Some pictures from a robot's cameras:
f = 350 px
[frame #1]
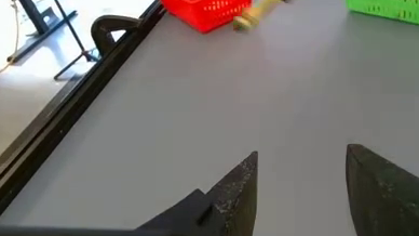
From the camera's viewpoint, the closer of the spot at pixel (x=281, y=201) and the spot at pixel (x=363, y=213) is the spot at pixel (x=363, y=213).
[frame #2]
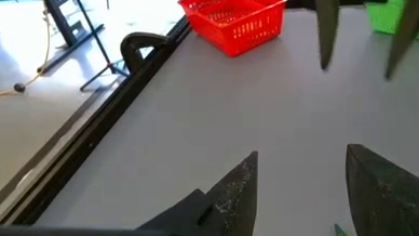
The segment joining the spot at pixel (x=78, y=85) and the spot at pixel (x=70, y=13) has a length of 980 mm.
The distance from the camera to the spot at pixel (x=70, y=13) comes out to 3070 mm.
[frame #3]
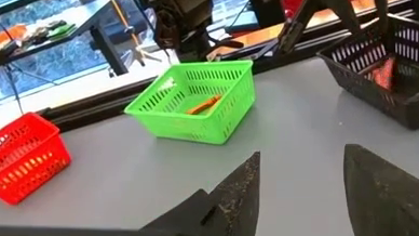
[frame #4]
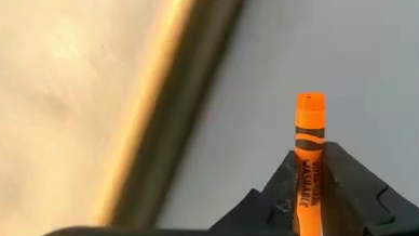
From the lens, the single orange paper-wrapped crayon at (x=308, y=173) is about 86 mm away.
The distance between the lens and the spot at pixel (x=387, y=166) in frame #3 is 81 mm.
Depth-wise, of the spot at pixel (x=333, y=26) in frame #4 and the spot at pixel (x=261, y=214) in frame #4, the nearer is the spot at pixel (x=261, y=214) in frame #4.
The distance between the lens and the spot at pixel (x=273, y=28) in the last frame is 155 mm.
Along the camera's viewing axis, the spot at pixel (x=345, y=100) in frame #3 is 401 mm out.
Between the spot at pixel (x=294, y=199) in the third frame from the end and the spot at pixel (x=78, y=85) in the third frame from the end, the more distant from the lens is the spot at pixel (x=78, y=85) in the third frame from the end.
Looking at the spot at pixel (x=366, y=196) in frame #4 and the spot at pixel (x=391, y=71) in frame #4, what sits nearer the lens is the spot at pixel (x=366, y=196) in frame #4.
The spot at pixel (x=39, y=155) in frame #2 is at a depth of 1900 mm.
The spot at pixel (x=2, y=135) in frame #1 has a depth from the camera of 1947 mm.
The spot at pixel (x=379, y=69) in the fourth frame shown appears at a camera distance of 141 mm.
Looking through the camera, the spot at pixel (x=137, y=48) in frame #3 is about 2596 mm away.
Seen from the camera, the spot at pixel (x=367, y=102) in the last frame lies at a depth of 144 mm.
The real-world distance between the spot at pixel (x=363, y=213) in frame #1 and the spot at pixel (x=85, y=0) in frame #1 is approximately 3477 mm.
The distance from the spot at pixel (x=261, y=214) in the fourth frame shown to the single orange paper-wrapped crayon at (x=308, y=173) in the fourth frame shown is 27 mm.
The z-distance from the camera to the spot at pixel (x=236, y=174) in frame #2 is 85 mm.
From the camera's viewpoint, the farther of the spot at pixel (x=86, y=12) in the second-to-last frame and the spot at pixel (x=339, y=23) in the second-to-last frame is the spot at pixel (x=86, y=12) in the second-to-last frame.
